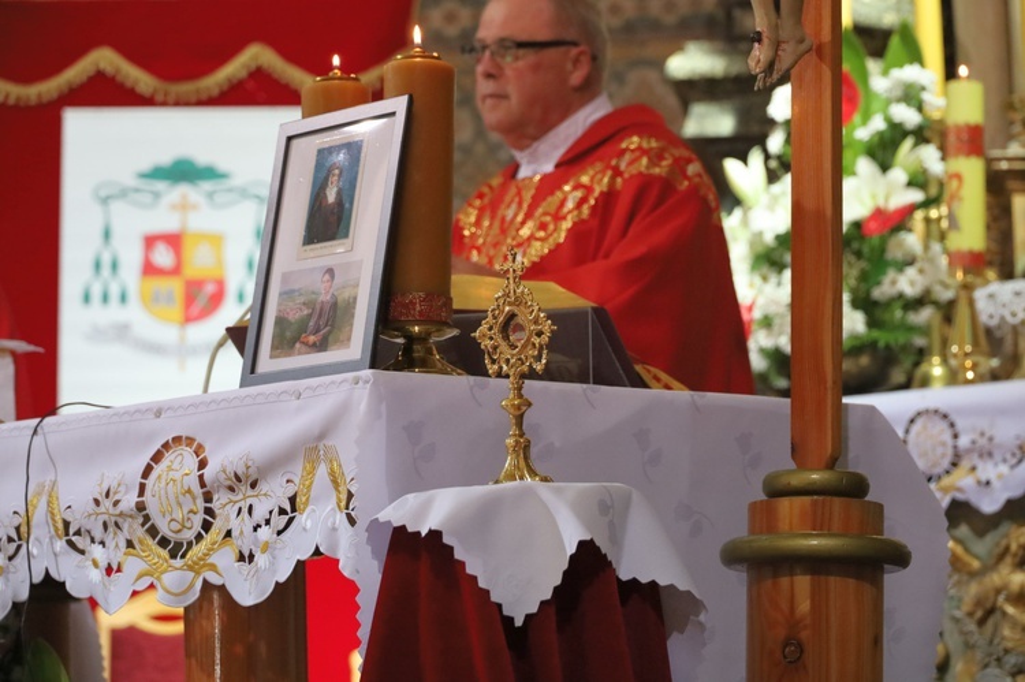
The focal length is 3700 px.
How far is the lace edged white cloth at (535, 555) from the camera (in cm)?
375.6
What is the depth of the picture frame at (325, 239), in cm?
444.5
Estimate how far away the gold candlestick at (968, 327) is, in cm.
820.3
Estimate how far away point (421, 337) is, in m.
4.359
